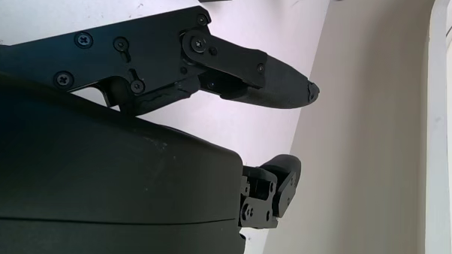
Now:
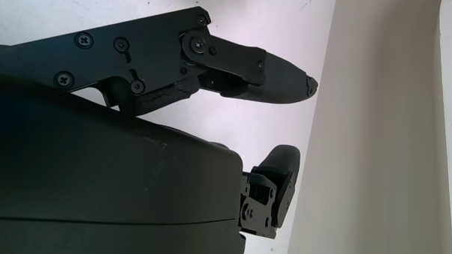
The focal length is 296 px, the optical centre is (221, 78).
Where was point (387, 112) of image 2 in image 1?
[374, 113]
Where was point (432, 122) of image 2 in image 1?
[416, 124]
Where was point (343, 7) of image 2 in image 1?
[338, 7]
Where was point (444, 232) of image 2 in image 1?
[417, 230]
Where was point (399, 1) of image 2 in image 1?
[393, 5]
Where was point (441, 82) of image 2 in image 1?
[426, 86]
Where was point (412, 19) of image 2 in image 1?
[404, 23]
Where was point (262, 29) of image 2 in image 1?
[249, 22]
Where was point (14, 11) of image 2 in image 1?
out of view
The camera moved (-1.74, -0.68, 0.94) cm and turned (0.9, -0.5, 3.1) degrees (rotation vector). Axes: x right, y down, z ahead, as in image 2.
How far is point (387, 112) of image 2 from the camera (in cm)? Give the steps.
Same point in image 1: (374, 113)
Lens distortion: small
With the camera's turn undone = (374, 113) rotated by (-0.9, 0.5, -3.1) degrees = (379, 109)
Shift in x = 379 − 387 = -8 px, too small to triangulate
Depth by eye ≈ 77.6 cm
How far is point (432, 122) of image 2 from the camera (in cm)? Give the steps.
Same point in image 1: (416, 124)
Lens distortion: small
With the camera's turn undone = (416, 124) rotated by (-0.9, 0.5, -3.1) degrees = (423, 118)
Shift in x = 423 − 432 = -9 px, too small to triangulate
Depth by eye ≈ 71.9 cm
